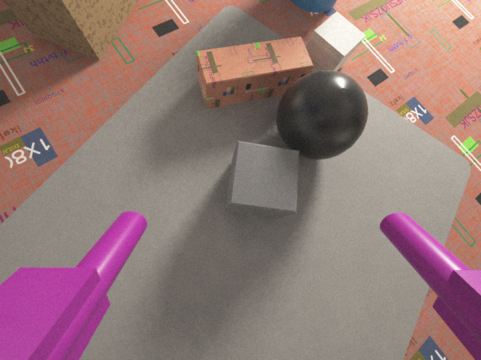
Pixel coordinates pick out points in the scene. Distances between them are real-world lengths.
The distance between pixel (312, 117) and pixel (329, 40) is 99 mm.
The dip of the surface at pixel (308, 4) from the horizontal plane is 87 deg.
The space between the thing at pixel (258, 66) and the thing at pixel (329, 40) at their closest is 15 mm.
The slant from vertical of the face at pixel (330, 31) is 90 deg.
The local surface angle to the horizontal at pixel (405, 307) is 0 deg.
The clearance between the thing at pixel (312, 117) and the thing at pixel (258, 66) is 12 mm.
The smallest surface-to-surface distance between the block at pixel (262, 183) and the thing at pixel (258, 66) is 53 mm.
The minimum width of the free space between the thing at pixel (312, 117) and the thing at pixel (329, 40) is 33 mm.
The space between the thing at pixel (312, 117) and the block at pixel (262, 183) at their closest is 7 mm.
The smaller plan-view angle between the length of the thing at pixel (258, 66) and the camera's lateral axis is 17 deg.
